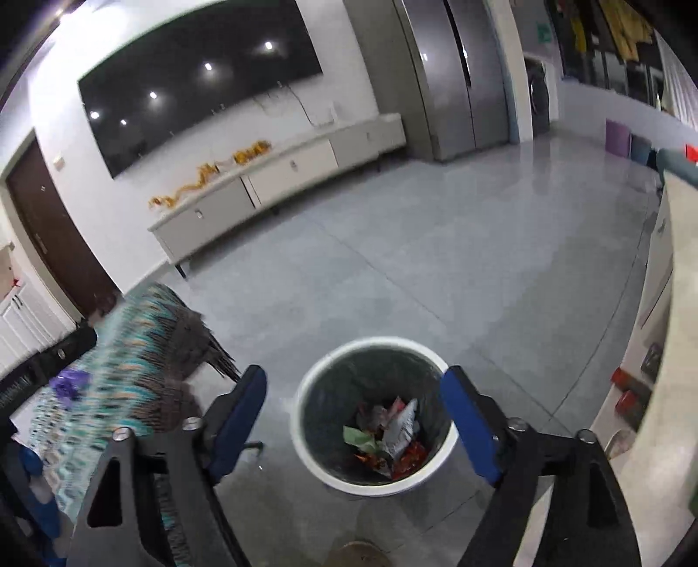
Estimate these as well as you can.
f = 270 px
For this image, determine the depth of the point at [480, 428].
around 8.1 cm
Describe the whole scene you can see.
The view is tilted and shows a home interior with a shiny grey floor, a long low cabinet and a large dark screen on a white wall. A tall silver refrigerator stands beyond the cabinet, and a patterned, fringed cloth is draped on the left. Between the gripper's two fingers is a round container with a white rim and some crumpled wrappers inside.
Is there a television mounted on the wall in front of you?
Yes, there is.
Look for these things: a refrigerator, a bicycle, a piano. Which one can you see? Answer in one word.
Refrigerator
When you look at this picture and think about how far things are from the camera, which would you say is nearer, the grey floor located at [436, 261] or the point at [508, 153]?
the grey floor located at [436, 261]
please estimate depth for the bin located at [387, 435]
around 44.8 cm
